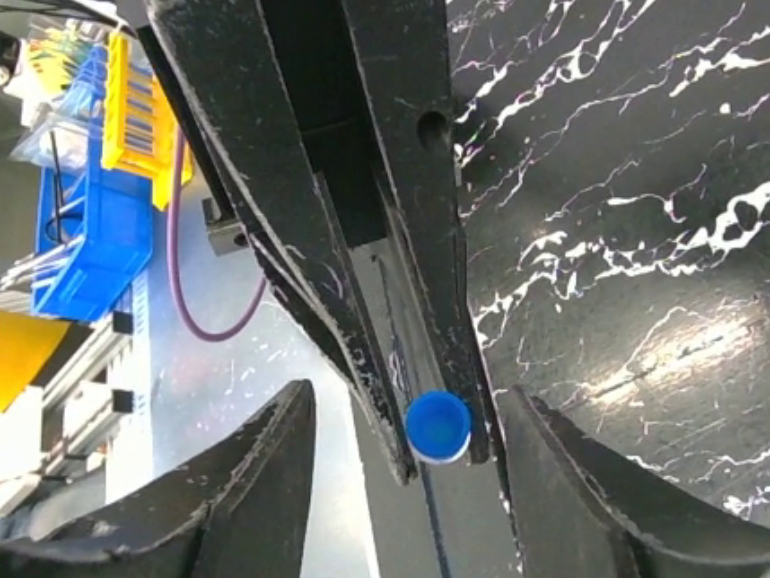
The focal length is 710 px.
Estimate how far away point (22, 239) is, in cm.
238.8
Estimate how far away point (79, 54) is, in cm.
104.4
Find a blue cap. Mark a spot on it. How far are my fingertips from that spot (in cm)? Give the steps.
Where the fingertips would meet: at (409, 397), depth ≈ 14.9 cm
Blue cap: at (437, 415), depth ≈ 13.8 cm
Ahead = object depth − fingertip depth = 13.8 − 14.9 = -1.1 cm
Right of the fingertips ≈ 0.5 cm
Down from the fingertips ≈ 0.2 cm
Total distance = √(ahead² + right² + down²) = √((-1.1)² + 0.5² + 0.2²) = 1.2 cm
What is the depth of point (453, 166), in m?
0.161
